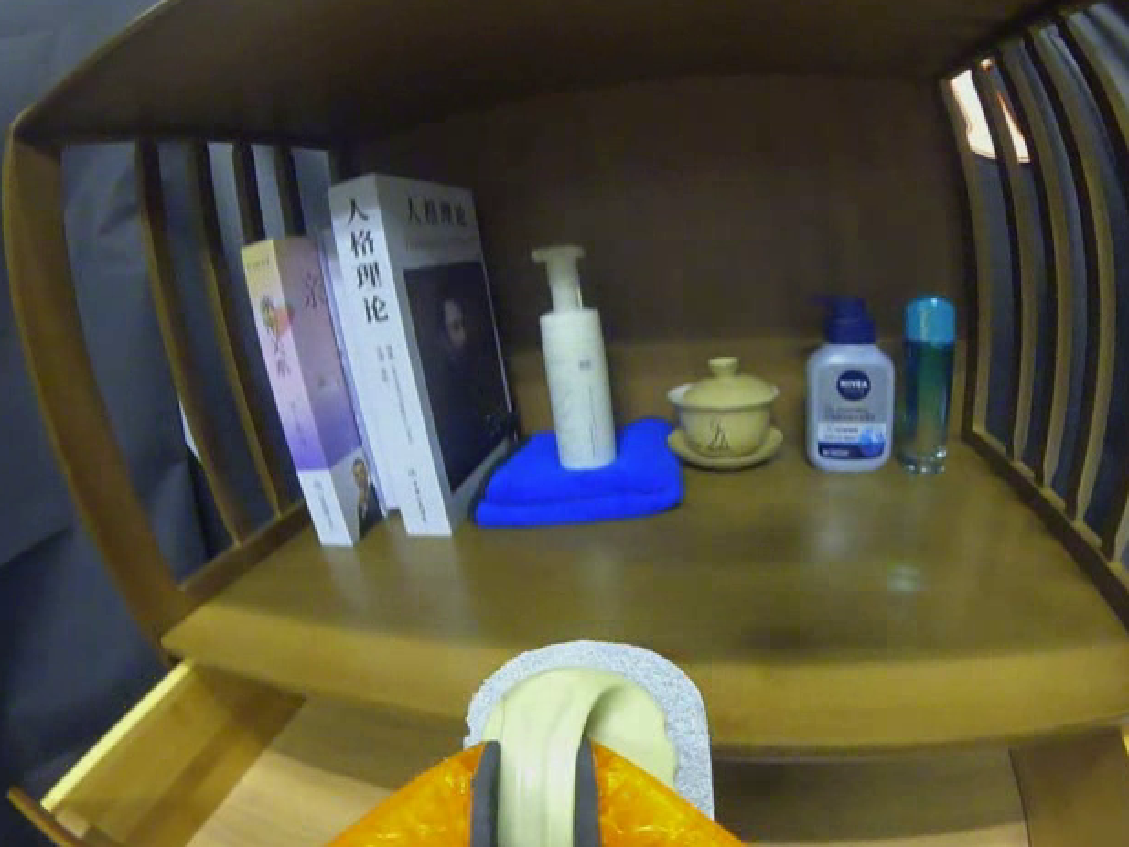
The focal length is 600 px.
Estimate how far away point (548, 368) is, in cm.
40.7
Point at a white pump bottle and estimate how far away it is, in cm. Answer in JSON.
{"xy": [573, 326], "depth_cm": 38.8}
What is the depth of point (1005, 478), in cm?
34.0
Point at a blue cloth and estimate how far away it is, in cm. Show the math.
Pixel: (540, 494)
Edges: (487, 487), (679, 463)
Apparent size = √((679 - 487)² + (487 - 463)²) = 193 px
Physical size ≈ 12.8 cm
Distance = focal length × physical size / apparent size = 600 × 12.8 / 193 = 39.8 cm
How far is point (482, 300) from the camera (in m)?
0.439
